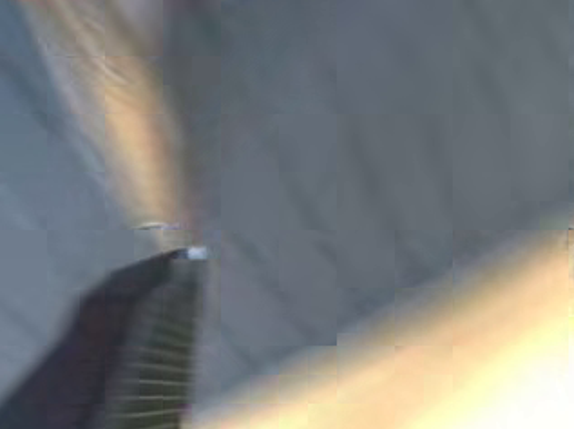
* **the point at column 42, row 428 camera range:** 2.6 inches
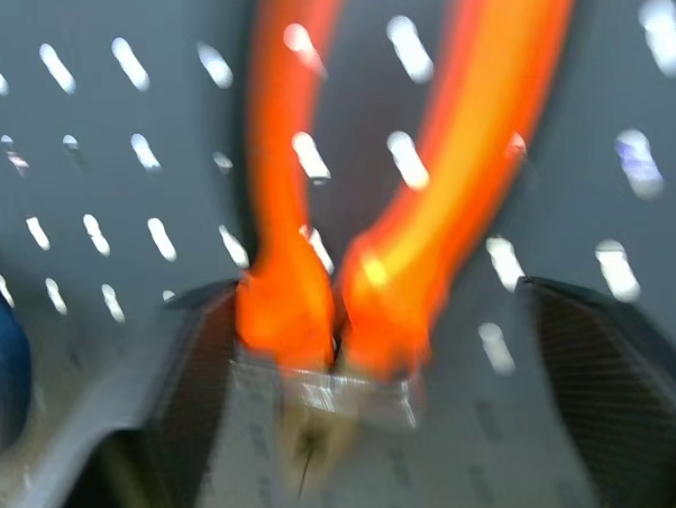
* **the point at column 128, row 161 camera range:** 4.9 inches
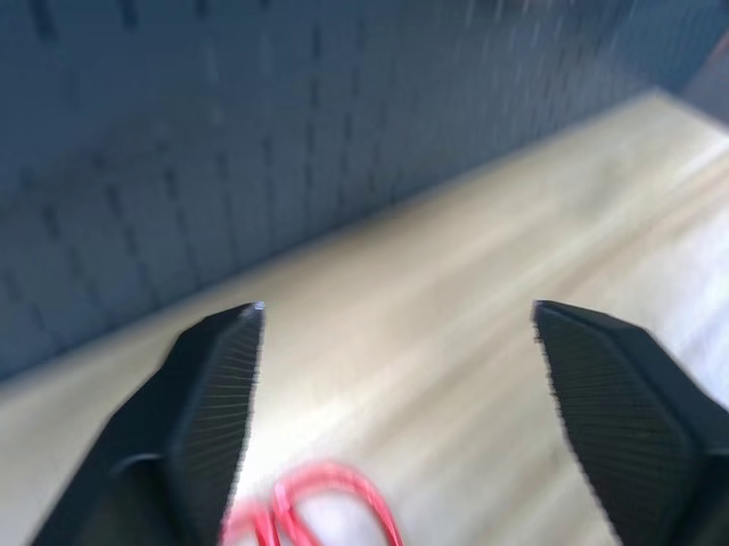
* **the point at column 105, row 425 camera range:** 2.4 inches
